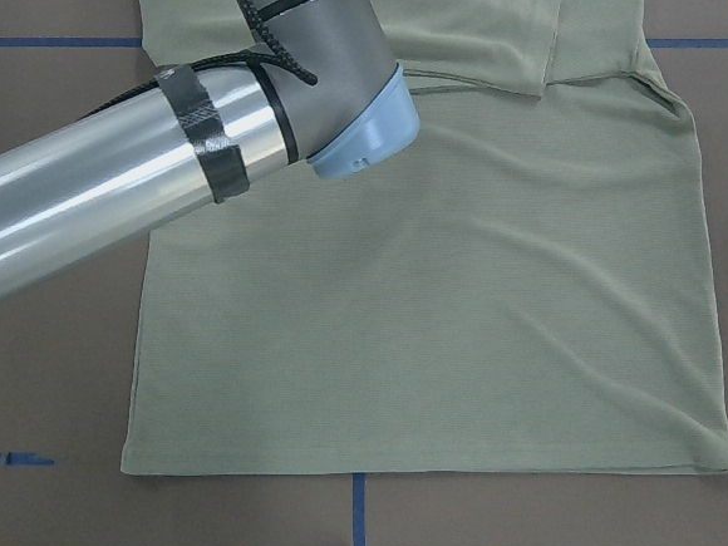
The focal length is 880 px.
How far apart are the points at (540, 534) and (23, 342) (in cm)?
48.2
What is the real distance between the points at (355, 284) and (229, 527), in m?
0.23
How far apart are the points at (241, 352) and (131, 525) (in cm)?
16.6
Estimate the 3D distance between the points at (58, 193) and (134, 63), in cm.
44.7
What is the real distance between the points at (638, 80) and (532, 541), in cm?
44.1
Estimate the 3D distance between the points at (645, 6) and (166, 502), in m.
0.66
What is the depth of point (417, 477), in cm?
75.3
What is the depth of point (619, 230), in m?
0.83
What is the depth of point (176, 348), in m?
0.79
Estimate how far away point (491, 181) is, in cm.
84.9
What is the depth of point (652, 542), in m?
0.74
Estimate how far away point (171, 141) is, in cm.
48.4
